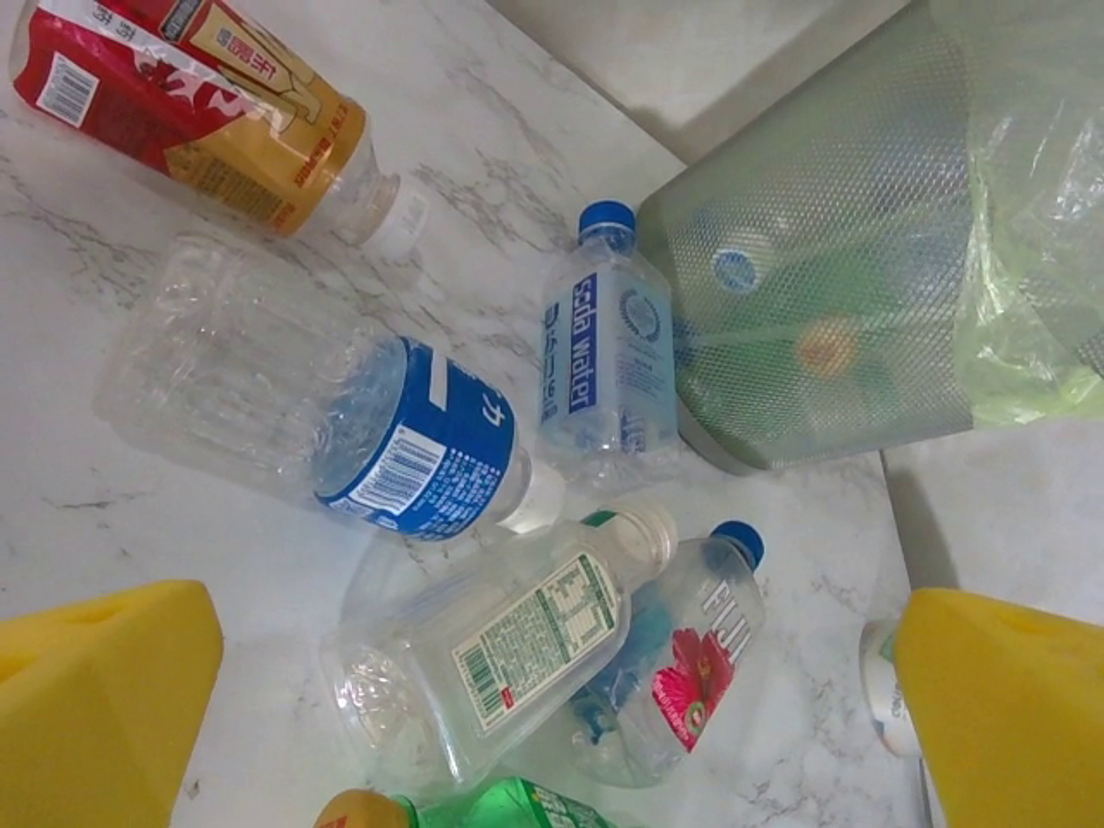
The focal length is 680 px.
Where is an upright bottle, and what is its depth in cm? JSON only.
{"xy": [604, 354], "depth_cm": 31.4}
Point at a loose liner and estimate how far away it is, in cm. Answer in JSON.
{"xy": [1035, 259], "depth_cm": 26.4}
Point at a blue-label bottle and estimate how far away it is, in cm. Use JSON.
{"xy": [337, 416], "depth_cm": 23.8}
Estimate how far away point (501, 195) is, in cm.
37.7
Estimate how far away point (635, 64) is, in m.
0.49
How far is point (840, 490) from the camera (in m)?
0.58
